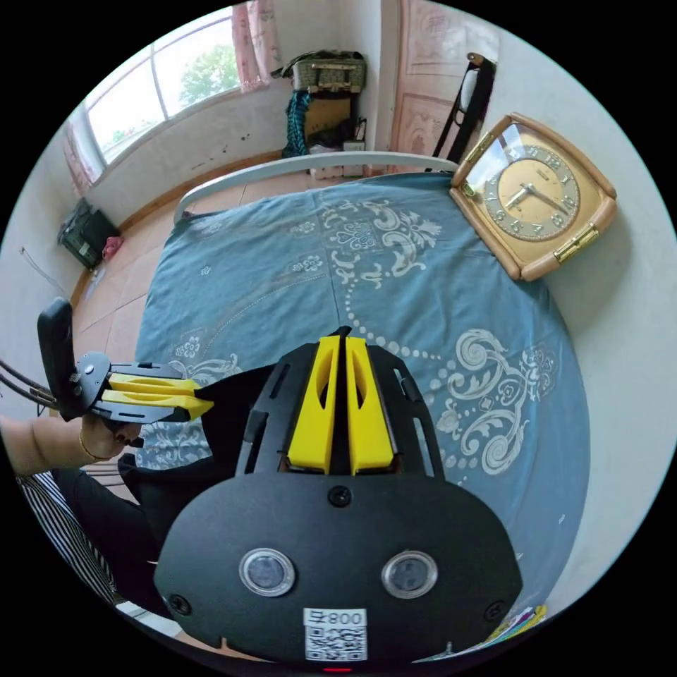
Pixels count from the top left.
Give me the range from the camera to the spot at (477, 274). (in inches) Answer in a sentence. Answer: Looking through the camera, the spot at (477, 274) is about 15.1 in away.
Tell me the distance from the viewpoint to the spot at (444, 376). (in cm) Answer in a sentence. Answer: Seen from the camera, the spot at (444, 376) lies at a depth of 31.0 cm.
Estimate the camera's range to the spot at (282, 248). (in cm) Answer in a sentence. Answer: In this image, the depth of the spot at (282, 248) is roughly 41.1 cm.
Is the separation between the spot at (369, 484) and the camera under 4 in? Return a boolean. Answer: True
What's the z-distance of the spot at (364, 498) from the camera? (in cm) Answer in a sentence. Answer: The spot at (364, 498) sits 4.4 cm from the camera.
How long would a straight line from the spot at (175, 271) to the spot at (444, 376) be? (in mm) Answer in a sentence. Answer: The distance separating the spot at (175, 271) and the spot at (444, 376) is roughly 674 mm.
